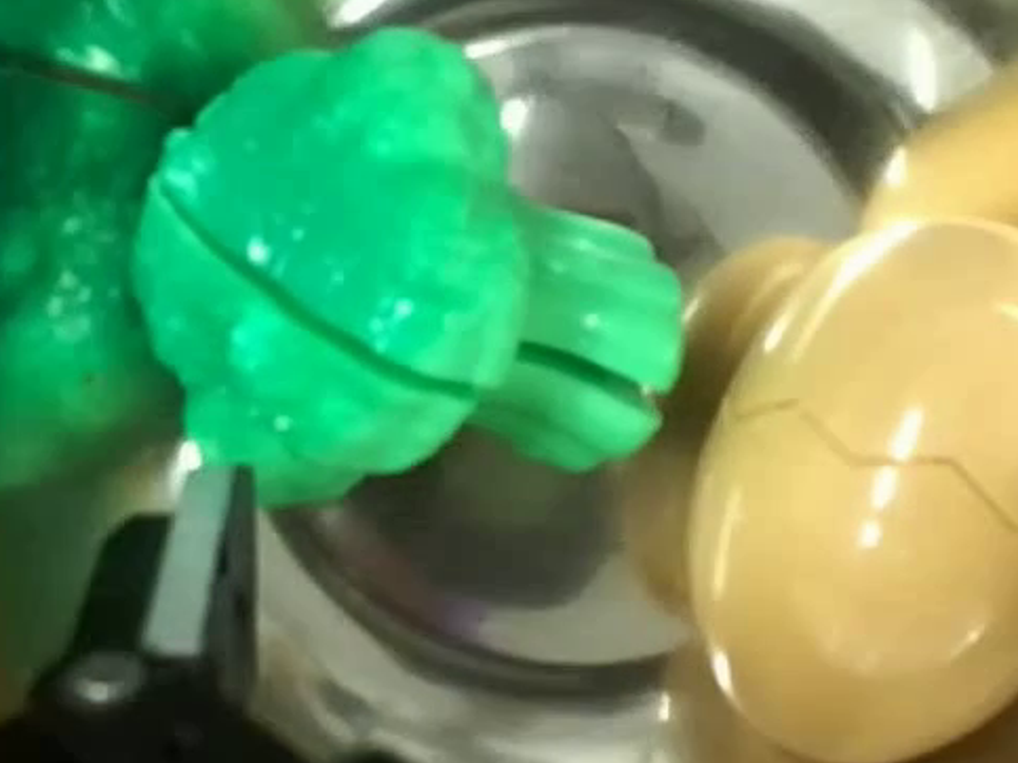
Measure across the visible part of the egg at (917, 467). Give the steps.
Real size ≈ 6.2 cm
Endpoints: (804, 760), (1011, 228)
Size in the image = √((1011 - 804)² + (760 - 228)²) = 571 px
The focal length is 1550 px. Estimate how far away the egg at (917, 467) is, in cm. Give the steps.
Distance = focal length · real size / size in the image = 1550 · 6.2 / 571 = 16.8 cm
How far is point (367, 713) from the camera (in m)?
0.192
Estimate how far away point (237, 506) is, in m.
0.146
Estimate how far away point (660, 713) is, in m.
0.196
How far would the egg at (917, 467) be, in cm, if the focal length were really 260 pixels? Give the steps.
Distance = focal length · real size / size in the image = 260 · 6.2 / 571 = 2.8 cm
